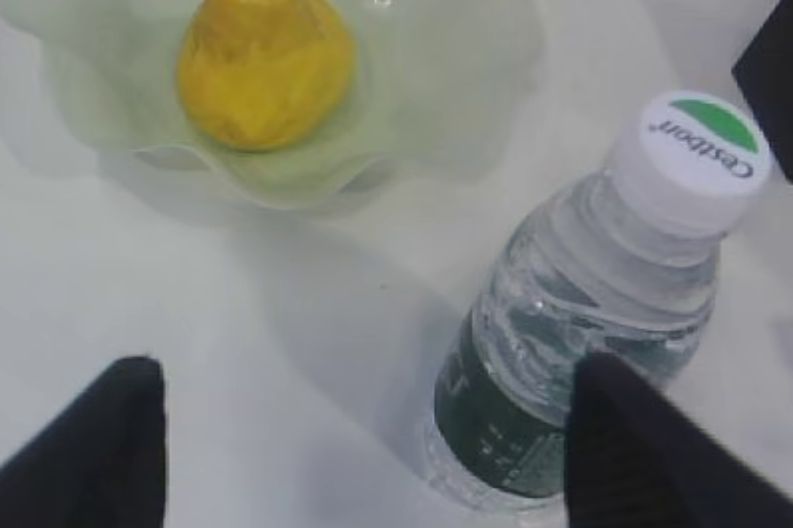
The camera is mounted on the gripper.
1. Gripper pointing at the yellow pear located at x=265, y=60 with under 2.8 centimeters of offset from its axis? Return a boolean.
false
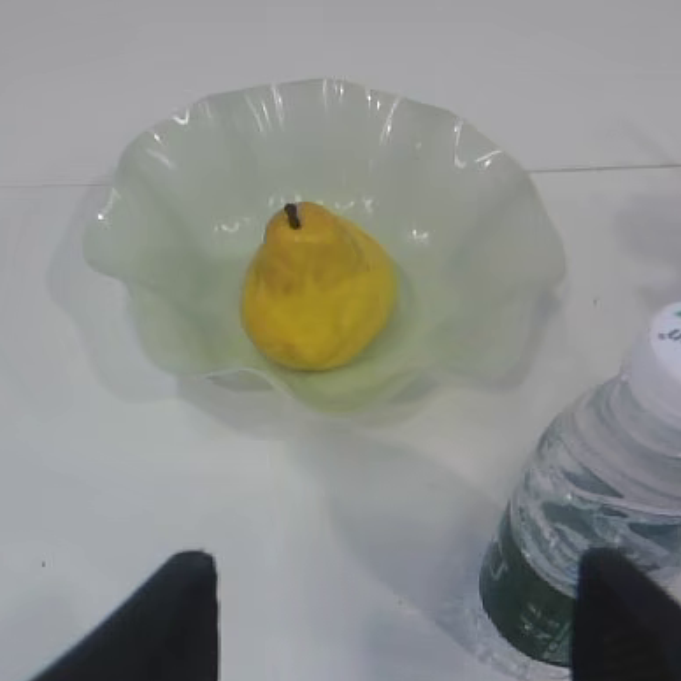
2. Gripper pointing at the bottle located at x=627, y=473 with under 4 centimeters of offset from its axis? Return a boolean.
false
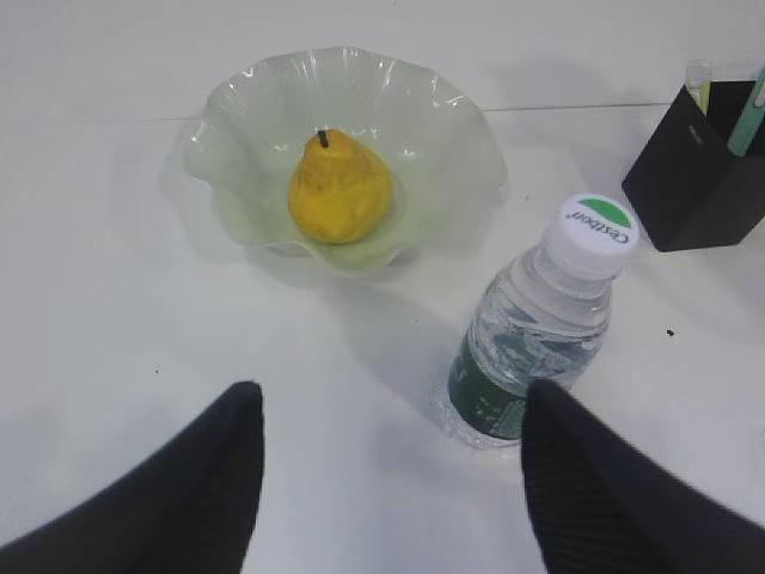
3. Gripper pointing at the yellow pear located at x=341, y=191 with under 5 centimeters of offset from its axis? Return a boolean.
true
